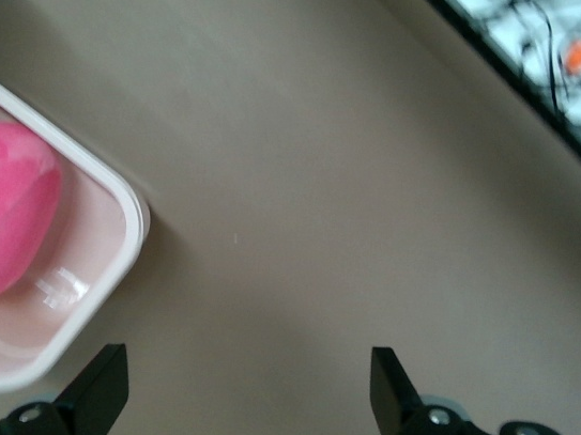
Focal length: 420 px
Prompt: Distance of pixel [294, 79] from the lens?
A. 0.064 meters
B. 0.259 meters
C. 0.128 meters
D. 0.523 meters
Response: D. 0.523 meters

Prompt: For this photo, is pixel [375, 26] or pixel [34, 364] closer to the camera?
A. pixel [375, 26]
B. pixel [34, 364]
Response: B. pixel [34, 364]

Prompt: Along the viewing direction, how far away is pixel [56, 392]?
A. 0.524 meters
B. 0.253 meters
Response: A. 0.524 meters

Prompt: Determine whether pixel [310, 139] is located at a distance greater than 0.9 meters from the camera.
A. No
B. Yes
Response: A. No

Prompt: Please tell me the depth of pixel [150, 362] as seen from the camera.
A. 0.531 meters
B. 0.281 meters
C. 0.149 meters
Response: A. 0.531 meters

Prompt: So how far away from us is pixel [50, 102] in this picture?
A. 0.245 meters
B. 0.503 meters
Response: B. 0.503 meters

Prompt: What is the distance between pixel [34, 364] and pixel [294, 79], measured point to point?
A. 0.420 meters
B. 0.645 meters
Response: A. 0.420 meters

